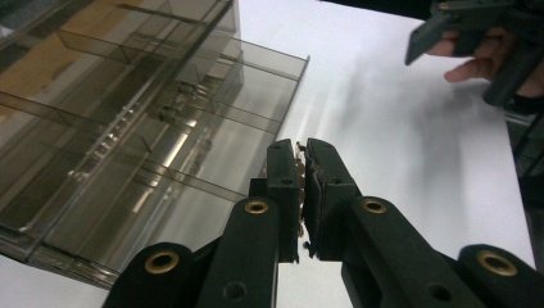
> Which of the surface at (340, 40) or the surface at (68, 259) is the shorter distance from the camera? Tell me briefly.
That would be the surface at (68, 259).
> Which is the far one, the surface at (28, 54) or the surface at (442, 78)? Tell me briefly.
Farther: the surface at (442, 78)
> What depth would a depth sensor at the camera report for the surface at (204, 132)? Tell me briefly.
24.5 cm or so.
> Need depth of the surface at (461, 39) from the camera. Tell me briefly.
I'd estimate 22.8 cm.
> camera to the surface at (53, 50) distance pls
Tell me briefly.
It's about 21.9 cm away.
